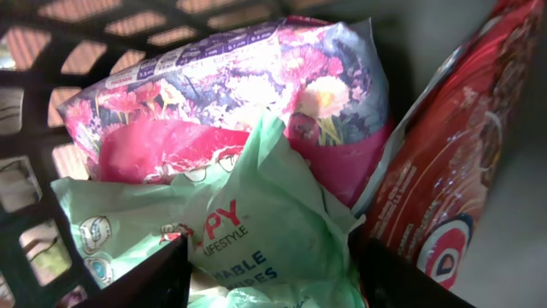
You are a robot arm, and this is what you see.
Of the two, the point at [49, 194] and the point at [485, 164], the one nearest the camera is the point at [485, 164].
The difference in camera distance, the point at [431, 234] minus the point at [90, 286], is -4.7 centimeters.
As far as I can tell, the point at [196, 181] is 10.0 centimeters from the camera.
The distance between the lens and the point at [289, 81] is 8.6 centimeters.
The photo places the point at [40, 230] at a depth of 12.1 centimeters.
